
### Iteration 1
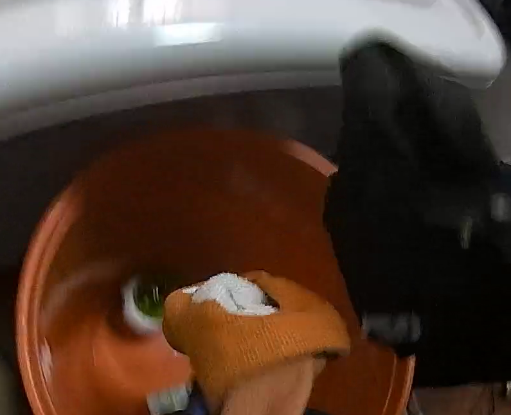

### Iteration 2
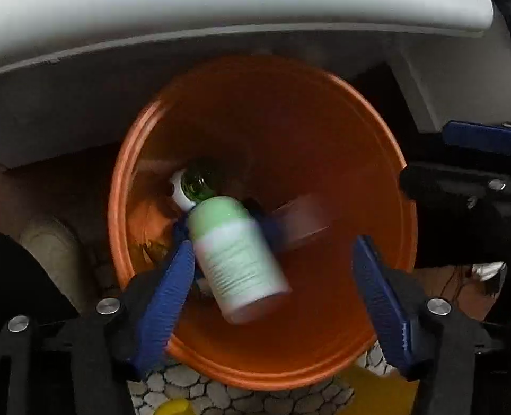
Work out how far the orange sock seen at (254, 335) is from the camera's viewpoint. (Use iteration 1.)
9.2 cm
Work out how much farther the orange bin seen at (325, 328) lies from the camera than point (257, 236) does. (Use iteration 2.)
3.7 cm

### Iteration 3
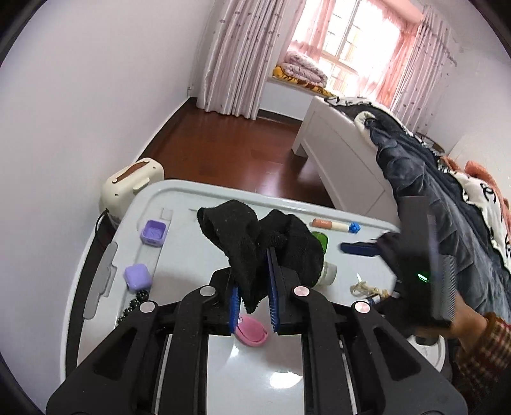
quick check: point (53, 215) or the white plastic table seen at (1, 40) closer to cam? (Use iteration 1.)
the white plastic table seen at (1, 40)
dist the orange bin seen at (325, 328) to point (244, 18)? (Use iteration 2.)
24.3 cm
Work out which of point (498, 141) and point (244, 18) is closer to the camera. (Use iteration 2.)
point (244, 18)
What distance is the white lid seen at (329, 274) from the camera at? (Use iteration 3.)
26.2 cm
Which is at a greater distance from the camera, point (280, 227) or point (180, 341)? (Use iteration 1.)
point (280, 227)
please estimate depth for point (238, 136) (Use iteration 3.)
148.4 cm
